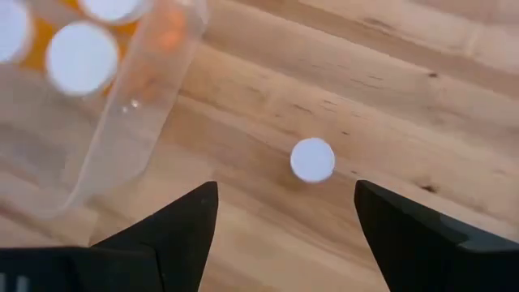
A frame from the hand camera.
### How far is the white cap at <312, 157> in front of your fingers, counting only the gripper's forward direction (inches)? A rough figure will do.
2 in

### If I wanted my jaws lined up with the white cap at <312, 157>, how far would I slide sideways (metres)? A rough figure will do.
Right: 0.02 m

